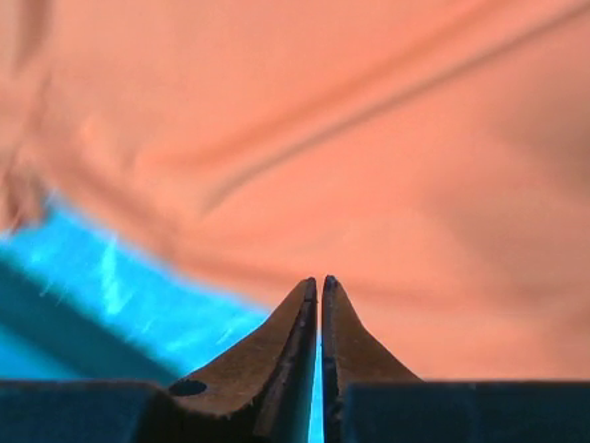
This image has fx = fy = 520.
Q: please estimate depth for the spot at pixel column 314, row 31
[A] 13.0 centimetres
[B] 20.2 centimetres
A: B
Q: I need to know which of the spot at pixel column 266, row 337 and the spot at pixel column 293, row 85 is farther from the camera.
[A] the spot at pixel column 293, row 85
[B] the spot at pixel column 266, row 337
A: A
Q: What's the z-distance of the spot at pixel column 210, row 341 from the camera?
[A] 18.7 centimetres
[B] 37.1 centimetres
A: B
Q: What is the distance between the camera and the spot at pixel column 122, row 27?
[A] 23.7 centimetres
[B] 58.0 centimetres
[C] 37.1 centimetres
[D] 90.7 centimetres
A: A
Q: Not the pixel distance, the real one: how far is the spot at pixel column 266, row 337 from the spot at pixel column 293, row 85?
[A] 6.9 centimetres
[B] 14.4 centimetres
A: B
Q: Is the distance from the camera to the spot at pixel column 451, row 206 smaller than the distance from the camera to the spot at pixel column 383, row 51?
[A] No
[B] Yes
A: A
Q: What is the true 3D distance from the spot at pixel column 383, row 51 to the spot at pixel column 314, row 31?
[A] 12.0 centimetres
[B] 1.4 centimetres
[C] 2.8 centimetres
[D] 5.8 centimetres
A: C
